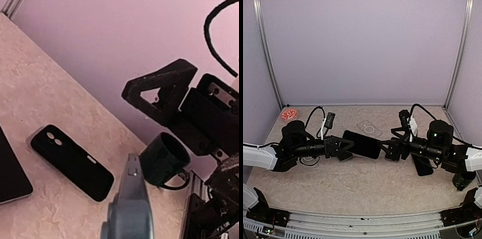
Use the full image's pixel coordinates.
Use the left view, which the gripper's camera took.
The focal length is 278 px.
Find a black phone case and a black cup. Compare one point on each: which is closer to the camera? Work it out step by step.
Black phone case: at (72, 161), depth ≈ 45.1 cm
Black cup: at (164, 161), depth ≈ 54.9 cm
Depths: 45.1 < 54.9
Closer: black phone case
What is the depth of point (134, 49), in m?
0.701
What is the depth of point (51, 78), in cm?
61.4
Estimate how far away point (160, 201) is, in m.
0.561
